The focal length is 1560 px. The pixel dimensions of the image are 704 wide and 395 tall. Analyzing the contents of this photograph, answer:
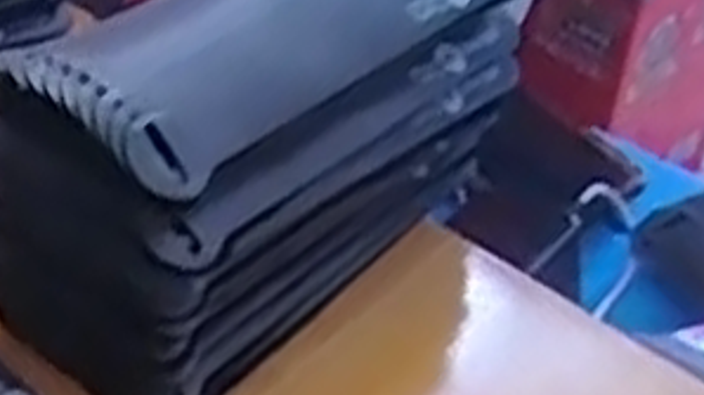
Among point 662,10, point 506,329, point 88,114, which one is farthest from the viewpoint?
point 662,10

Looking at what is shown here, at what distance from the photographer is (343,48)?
529mm

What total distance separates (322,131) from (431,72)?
0.259 ft

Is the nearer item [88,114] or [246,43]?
[88,114]

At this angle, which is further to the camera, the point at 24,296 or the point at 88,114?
the point at 24,296

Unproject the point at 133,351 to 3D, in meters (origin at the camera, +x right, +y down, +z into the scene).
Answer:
(-0.073, 0.051, 0.517)

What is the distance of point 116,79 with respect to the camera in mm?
480

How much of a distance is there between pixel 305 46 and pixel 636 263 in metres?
0.344

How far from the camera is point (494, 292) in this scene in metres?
0.622

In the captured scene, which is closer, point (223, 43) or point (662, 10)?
point (223, 43)

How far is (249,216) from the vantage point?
1.628 ft

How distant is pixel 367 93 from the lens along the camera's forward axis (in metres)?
0.548

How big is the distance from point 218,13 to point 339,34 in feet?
0.138

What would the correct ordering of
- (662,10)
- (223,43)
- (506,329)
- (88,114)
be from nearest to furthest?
(88,114), (223,43), (506,329), (662,10)

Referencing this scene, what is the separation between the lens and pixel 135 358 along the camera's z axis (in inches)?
20.48

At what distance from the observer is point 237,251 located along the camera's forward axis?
499mm

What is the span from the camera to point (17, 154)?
19.59 inches

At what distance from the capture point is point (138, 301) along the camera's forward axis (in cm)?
49.4

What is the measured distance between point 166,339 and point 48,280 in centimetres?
5.1

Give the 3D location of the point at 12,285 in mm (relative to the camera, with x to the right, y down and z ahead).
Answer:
(-121, 31, 549)

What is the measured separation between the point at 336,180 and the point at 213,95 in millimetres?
87

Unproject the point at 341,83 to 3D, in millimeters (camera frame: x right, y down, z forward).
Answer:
(-4, -38, 525)
